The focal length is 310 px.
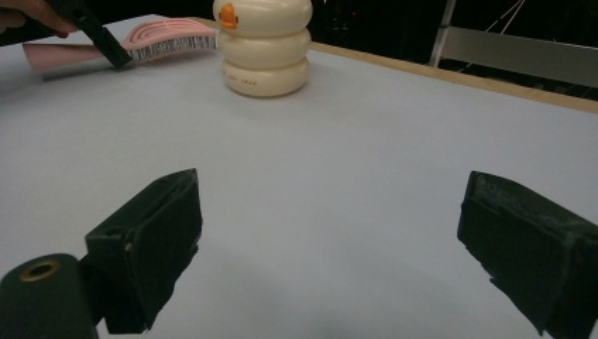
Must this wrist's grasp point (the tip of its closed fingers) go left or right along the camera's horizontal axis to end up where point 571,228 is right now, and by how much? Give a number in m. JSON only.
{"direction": "right", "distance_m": 0.044}

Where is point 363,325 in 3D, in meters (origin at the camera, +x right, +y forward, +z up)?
(0.032, 0.152, -0.078)

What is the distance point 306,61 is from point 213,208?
8.33 inches

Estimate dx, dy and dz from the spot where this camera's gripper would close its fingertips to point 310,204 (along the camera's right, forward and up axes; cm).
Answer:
(0.0, 10.4, -1.8)

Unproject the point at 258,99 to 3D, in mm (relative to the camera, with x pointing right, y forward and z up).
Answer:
(-44, 340, 77)

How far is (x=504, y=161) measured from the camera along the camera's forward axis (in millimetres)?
256

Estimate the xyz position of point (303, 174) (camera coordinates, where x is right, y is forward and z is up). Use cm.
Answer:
(0.4, 24.1, -0.4)

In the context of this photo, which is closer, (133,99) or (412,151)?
(412,151)

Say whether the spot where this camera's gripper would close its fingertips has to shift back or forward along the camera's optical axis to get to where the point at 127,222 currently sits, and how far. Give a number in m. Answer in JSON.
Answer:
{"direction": "back", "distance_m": 0.049}

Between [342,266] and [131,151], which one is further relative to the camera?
[131,151]

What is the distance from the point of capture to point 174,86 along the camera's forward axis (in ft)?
1.19

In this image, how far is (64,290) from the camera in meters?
0.05

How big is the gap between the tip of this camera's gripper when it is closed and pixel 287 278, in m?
0.08

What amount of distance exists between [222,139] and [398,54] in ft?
5.24

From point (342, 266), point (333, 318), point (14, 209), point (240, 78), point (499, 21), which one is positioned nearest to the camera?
point (333, 318)

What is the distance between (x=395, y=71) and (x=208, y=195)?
12.39 inches

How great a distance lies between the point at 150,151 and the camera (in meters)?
0.26

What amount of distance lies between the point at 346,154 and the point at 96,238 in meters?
0.22

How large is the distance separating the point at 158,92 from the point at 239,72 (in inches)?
3.98

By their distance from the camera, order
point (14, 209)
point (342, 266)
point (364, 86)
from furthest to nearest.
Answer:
point (364, 86) → point (14, 209) → point (342, 266)

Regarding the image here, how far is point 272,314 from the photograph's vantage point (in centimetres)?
15.6

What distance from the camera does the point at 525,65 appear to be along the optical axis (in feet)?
4.88

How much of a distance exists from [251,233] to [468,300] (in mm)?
128

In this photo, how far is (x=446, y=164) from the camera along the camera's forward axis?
253mm

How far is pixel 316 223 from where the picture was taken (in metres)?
0.20

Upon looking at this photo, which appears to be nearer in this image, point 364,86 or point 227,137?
point 227,137

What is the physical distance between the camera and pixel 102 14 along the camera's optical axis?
112.3cm
